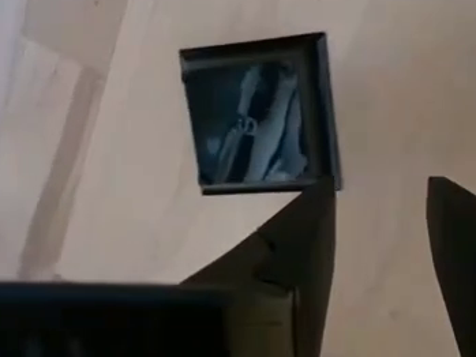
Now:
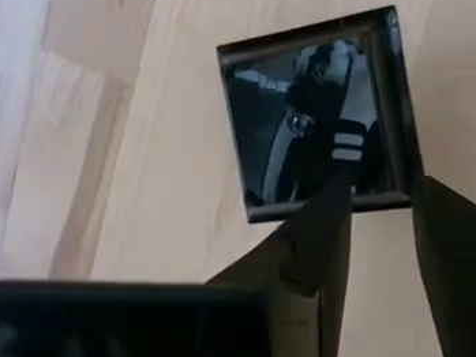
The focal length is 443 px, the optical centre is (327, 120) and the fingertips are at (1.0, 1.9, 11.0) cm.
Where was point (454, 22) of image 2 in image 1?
[369, 48]
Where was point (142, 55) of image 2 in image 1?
[114, 50]
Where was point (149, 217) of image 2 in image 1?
[118, 186]
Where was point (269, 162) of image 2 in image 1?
[221, 152]
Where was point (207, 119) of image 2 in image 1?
[170, 111]
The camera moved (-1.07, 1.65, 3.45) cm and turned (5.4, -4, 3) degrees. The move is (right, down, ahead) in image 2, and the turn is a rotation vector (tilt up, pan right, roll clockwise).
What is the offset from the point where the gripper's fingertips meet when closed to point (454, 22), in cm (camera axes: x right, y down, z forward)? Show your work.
Match in image 1: (369, 48)
Lens distortion: small
Corrected for the turn = (369, 48) rotated by (-5.4, 4, -3) degrees = (397, 87)
Parallax in y = 87 − 22 = 65 px
Pixels from centre = 87 − 120 = -33 px
Depth = (focal length × move down − pixels from centre × move ahead) / parallax = (443 × 1.65 − (-33) × 3.45) / 65 = (730.95 − (-113.85)) / 65 = 844.8 / 65 = 13.0 cm
Right of the camera = (x − centre x) × depth / focal length = (454 − 327) × 13.0 / 443 = 3.7 cm
Down from the camera = (y − centre y) × depth / focal length = (22 − 120) × 13.0 / 443 = -2.9 cm
Offset = (right, down, depth) − fingertips = (3.7, -2.9, 13.0) − (1.0, 1.9, 11.0) = (2.7, -4.8, 2.0) cm
Between the fingers? no
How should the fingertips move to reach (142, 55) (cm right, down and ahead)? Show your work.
Match in image 1: (114, 50)
Lens distortion: small
Corrected for the turn = (114, 50) rotated by (-5.4, 4, -3) degrees = (150, 104)
Parallax in y = 104 − 55 = 49 px
Pixels from centre = 104 − 120 = -16 px
Depth = (focal length × move down − pixels from centre × move ahead) / parallax = (443 × 1.65 − (-16) × 3.45) / 49 = (730.95 − (-55.2)) / 49 = 786.15 / 49 = 16.0 cm
Right of the camera = (x − centre x) × depth / focal length = (142 − 327) × 16.0 / 443 = -6.7 cm
Down from the camera = (y − centre y) × depth / focal length = (55 − 120) × 16.0 / 443 = -2.3 cm
Offset = (right, down, depth) − fingertips = (-6.7, -2.3, 16.0) − (1.0, 1.9, 11.0) = (-7.7, -4.2, 5.0) cm
Between the fingers? no
